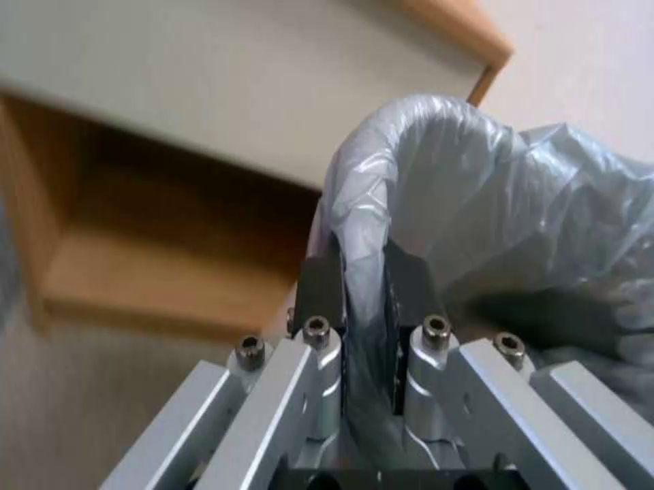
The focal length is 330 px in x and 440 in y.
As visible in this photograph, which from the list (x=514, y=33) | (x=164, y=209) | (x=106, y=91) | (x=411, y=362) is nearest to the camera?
(x=411, y=362)

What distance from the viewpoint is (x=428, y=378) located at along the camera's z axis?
0.087 m

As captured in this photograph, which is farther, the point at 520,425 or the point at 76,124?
the point at 76,124

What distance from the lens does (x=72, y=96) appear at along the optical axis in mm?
253

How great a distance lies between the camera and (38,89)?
9.70 inches

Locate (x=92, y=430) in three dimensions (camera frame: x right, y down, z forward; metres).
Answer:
(-0.277, 0.165, 0.389)

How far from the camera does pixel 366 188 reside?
0.117m

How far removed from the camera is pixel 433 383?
3.44 inches

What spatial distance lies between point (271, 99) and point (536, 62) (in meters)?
0.679

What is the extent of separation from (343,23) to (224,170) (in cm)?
41.9

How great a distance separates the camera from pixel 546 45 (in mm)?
681

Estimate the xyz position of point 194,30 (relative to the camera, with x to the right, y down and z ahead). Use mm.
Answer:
(-94, -114, 235)

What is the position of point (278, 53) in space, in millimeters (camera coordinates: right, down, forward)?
(-36, -109, 253)

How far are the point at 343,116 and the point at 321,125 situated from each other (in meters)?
0.021

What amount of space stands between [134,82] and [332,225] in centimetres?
21.6

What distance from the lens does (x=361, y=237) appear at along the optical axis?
0.373ft

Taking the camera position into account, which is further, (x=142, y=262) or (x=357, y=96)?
(x=142, y=262)

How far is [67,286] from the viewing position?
0.394 m

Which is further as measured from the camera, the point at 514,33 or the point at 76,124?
the point at 514,33

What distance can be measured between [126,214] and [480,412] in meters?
0.521

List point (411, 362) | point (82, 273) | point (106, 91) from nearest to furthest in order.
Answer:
1. point (411, 362)
2. point (106, 91)
3. point (82, 273)

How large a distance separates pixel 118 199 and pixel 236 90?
0.324m

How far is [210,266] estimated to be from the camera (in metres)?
0.497
